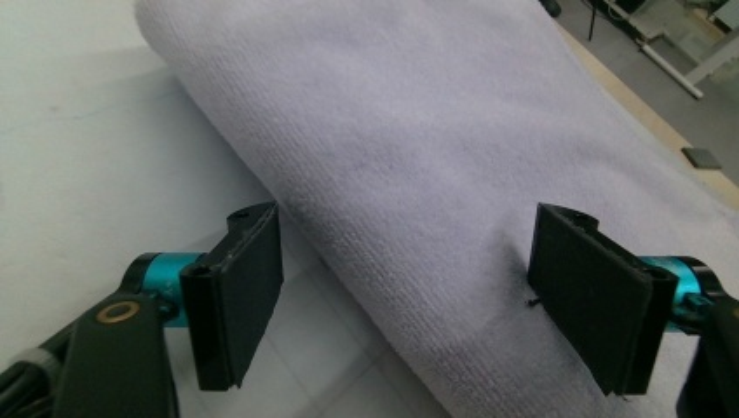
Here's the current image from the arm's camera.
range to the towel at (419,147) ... 100mm.
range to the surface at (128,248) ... 96mm.
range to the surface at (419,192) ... 93mm.
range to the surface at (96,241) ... 94mm.
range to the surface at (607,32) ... 2405mm.
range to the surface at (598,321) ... 72mm.
